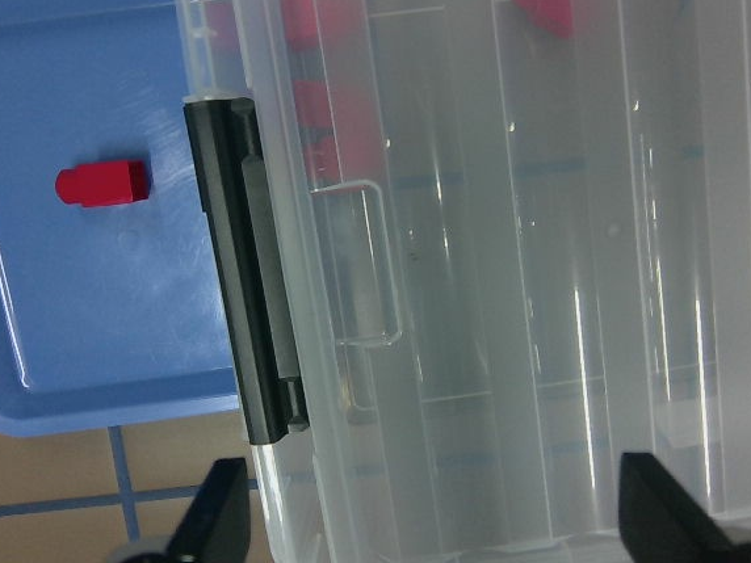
Question: How far should the hand move laterally to line up with the lid at (95,319)?
1. 24.2 cm left
2. 24.2 cm right
Answer: 1

Question: Would a 80 cm advance of the TCP along its approach vector fall short of the lid at (95,319)?
1. Yes
2. No
Answer: 2

